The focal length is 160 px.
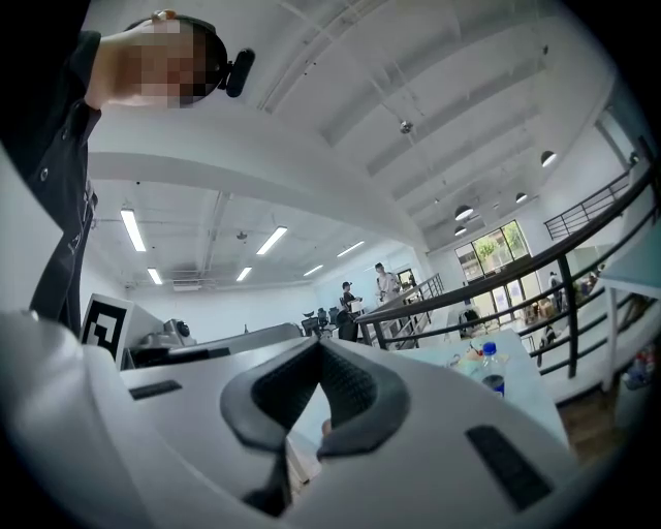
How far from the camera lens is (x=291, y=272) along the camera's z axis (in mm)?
6512

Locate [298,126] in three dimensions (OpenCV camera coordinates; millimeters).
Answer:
(-378, -2025, 1874)

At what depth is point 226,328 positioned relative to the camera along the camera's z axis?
4.855m

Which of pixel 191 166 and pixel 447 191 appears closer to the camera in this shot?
pixel 191 166

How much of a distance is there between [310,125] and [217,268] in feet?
18.087

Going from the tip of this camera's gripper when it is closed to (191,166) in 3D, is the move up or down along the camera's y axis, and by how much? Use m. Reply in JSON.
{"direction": "up", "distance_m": 0.649}

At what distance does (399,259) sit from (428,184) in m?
2.719

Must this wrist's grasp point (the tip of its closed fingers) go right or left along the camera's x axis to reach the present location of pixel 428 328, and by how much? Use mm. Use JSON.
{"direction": "right", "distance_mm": 2047}

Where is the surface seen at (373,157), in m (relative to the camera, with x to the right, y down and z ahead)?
(1.080, -2.325, 2.991)

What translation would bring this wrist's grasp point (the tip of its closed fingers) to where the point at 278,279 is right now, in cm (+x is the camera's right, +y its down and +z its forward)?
(-187.7, 63.5, 610.3)

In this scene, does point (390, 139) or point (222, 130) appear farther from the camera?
point (390, 139)

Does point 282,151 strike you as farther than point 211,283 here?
No

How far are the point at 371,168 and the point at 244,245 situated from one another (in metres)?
4.129

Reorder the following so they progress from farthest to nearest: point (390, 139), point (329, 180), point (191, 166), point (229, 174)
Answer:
point (390, 139) → point (329, 180) → point (229, 174) → point (191, 166)

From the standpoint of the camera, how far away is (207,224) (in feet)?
9.751

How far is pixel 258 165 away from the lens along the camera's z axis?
104.3 cm

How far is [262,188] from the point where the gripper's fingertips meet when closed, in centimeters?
127.7

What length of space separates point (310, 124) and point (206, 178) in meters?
2.030

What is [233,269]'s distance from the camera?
221.14 inches

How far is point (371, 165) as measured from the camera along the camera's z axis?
322.8 cm

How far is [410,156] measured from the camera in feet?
9.919

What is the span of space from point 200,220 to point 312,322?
4.047 meters

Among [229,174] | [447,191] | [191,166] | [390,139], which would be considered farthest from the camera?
[447,191]

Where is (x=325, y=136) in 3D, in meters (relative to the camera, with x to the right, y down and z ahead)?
(0.023, -2.138, 2.234)

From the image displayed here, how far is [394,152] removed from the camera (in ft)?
9.401

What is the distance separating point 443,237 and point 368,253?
3.510 metres

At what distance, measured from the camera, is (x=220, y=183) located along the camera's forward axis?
0.914 meters
